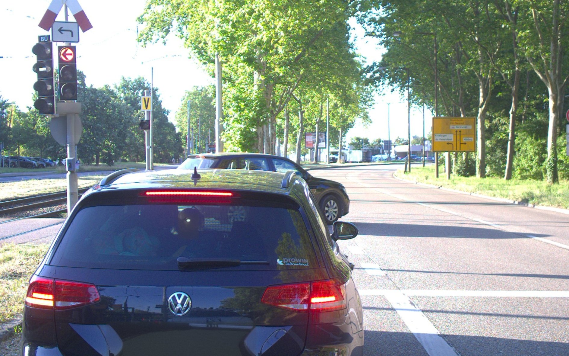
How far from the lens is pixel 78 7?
50.8ft

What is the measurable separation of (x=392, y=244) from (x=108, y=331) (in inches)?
559

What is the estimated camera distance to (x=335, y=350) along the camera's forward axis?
15.6 feet

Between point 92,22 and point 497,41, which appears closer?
point 92,22

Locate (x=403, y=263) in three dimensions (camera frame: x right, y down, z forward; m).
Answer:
(1.75, 1.25, 15.16)

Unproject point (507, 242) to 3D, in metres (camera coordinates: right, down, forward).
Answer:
(4.23, 1.22, 19.58)

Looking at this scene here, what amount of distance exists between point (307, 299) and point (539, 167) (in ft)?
233

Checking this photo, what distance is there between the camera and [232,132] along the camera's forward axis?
40.7 m

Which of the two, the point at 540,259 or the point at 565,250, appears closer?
the point at 540,259

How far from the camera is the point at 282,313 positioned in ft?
15.7

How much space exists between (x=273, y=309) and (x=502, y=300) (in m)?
7.03

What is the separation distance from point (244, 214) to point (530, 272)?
10.1 meters

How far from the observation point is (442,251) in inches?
684

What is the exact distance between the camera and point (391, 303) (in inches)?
432

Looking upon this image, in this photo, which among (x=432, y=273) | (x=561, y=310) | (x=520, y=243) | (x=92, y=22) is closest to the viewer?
(x=561, y=310)

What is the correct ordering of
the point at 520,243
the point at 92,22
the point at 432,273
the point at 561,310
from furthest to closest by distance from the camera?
the point at 520,243
the point at 92,22
the point at 432,273
the point at 561,310

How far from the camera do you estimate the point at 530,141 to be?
248 feet

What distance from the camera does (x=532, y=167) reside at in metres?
73.6

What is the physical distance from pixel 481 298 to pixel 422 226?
1275cm

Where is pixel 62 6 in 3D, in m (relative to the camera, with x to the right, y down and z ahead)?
(-3.75, -2.88, 17.46)

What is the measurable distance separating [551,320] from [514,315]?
1.34 feet

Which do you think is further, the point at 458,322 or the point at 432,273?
the point at 432,273

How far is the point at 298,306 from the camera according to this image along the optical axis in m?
4.84
